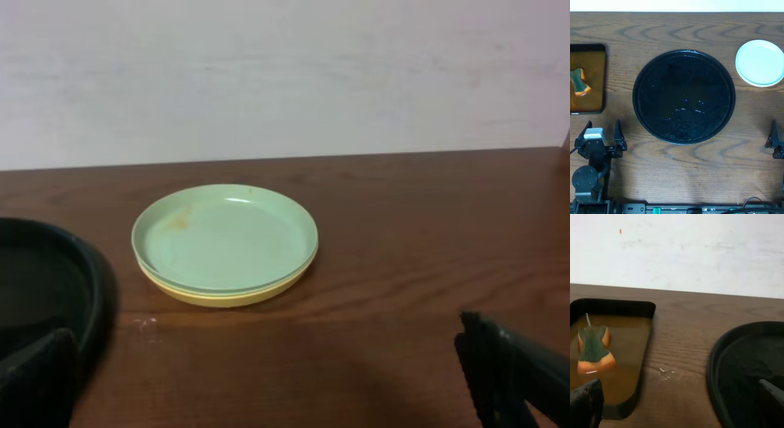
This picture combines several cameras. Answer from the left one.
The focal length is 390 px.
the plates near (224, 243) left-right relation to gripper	Left
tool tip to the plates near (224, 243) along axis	28.4 cm
